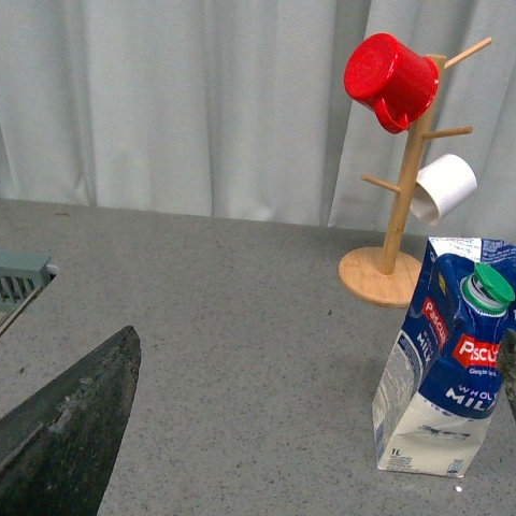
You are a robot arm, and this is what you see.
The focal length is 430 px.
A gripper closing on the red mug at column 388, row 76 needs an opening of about 9.4 centimetres.
